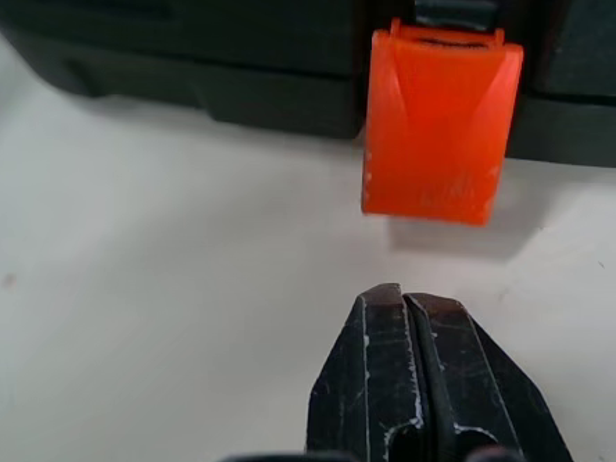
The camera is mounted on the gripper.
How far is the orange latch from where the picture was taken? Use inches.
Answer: 3.7 inches
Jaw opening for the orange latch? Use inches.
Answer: 1.0 inches
